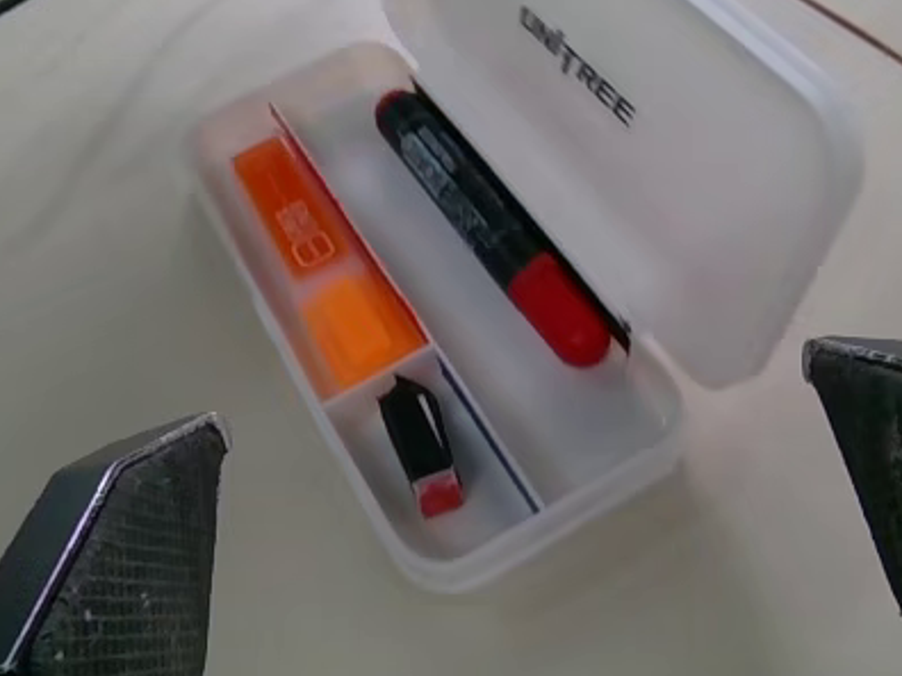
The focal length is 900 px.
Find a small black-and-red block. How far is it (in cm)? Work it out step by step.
Location: (422, 449)
Edges: (396, 376), (450, 511)
Size in pixels = sqrt((450 - 396)^2 + (511 - 376)^2) = 145 px
Real size ≈ 4.0 cm
Distance = focal length * real size / size in pixels = 900 * 4.0 / 145 = 24.8 cm
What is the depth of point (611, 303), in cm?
25.5
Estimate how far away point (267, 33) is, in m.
0.359
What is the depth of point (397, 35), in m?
0.325
